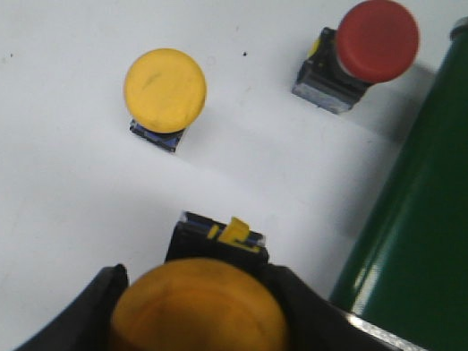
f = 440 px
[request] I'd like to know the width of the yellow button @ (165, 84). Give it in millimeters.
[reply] 37 mm
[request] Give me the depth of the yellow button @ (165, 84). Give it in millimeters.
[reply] 201 mm
